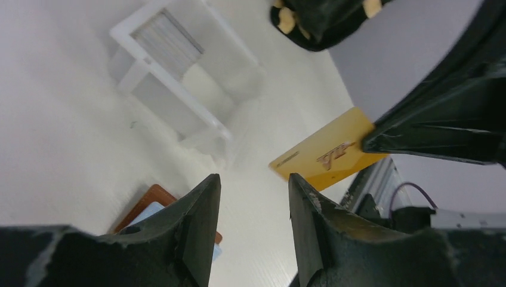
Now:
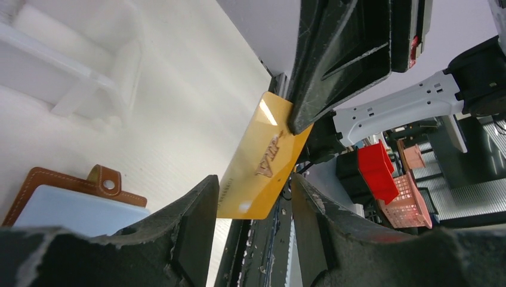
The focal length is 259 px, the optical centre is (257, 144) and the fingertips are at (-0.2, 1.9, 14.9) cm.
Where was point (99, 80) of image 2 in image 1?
[222, 131]
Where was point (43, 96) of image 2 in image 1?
[178, 128]
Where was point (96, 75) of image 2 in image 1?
[221, 127]
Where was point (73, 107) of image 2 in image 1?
[196, 144]
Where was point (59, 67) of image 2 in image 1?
[198, 116]
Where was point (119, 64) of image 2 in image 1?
[239, 115]
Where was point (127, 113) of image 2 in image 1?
[232, 159]
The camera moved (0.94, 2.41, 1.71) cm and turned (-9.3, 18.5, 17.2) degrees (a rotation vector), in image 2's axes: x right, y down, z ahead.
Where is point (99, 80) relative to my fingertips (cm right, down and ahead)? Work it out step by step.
In image 1: (222, 131)
Lens distortion: small
Without the rotation = (222, 131) rotated by (9.3, -18.5, -17.2) degrees = (120, 111)
Parallax in y = 111 - 80 = 31 px
Pixels from centre = 111 - 144 = -33 px
Depth = (focal length * move down - pixels from centre * move ahead) / parallax = (259 * 2.41 - (-33) * 1.71) / 31 = (624.19 - (-56.43)) / 31 = 680.62 / 31 = 22.0 cm
Right of the camera ~ -13.6 cm
Down from the camera ~ -5.5 cm
From the fingertips = (right, down, depth) - fingertips = (-13.6, -5.5, 22.0) - (-0.2, 1.9, 14.9) = (-13.4, -7.4, 7.1) cm
Between the fingers? no
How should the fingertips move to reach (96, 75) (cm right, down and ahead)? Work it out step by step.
In image 1: (221, 127)
Lens distortion: small
Without the rotation = (221, 127) rotated by (9.3, -18.5, -17.2) degrees = (117, 107)
Parallax in y = 107 - 75 = 32 px
Pixels from centre = 107 - 144 = -37 px
Depth = (focal length * move down - pixels from centre * move ahead) / parallax = (259 * 2.41 - (-37) * 1.71) / 32 = (624.19 - (-63.27)) / 32 = 687.46 / 32 = 21.5 cm
Right of the camera ~ -13.5 cm
Down from the camera ~ -5.8 cm
From the fingertips = (right, down, depth) - fingertips = (-13.5, -5.8, 21.5) - (-0.2, 1.9, 14.9) = (-13.3, -7.7, 6.6) cm
Between the fingers? no
